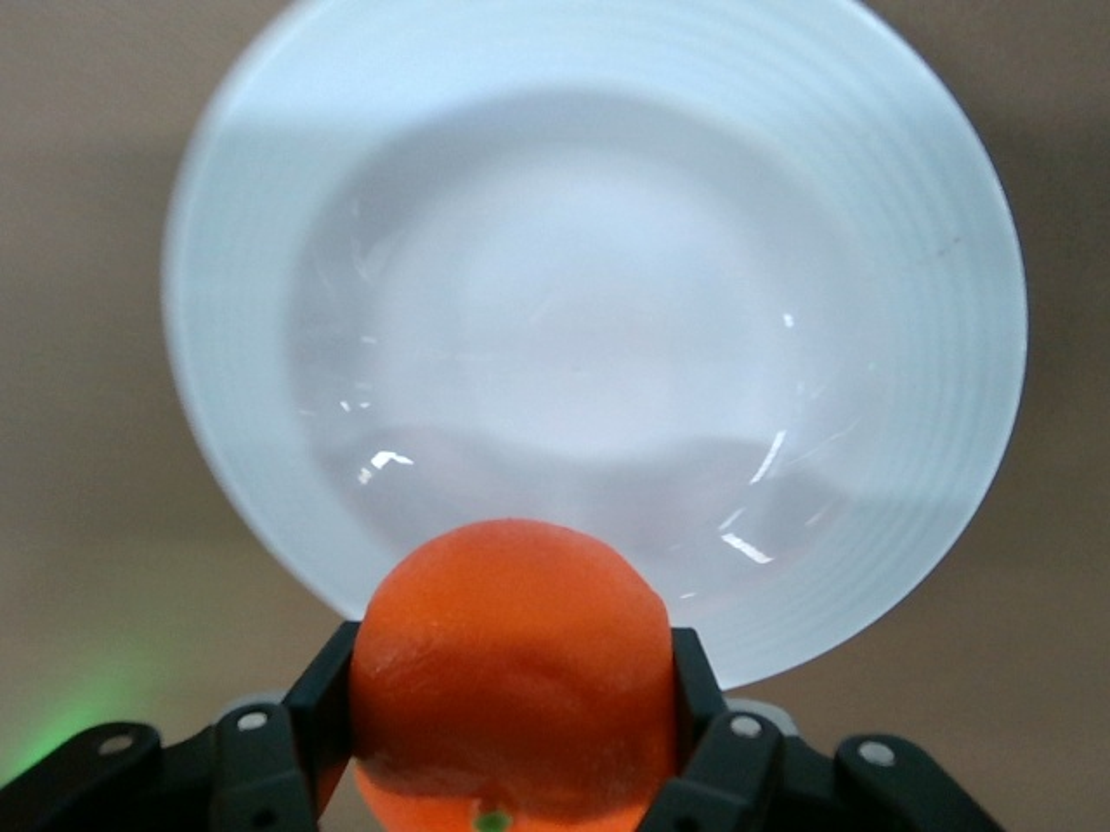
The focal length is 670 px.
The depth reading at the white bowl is 174mm.
